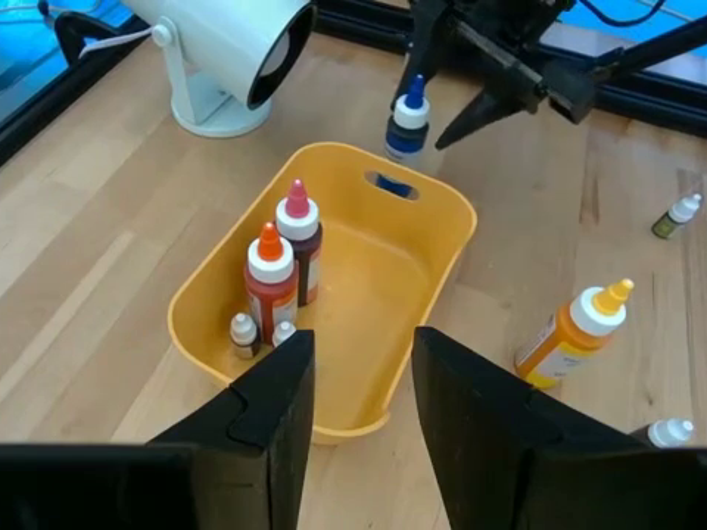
Prompt: Camera distance of point (46, 249) (centimetres)? Answer in JSON.
Response: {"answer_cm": 37.8}

Prompt: distance camera point (133, 62)
Use centimetres. Answer in JSON.
Response: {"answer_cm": 53.3}

Prompt: Distance of point (56, 215) relative to point (21, 255) (centimetres)? Answer in JSON.
Response: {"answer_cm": 4.6}

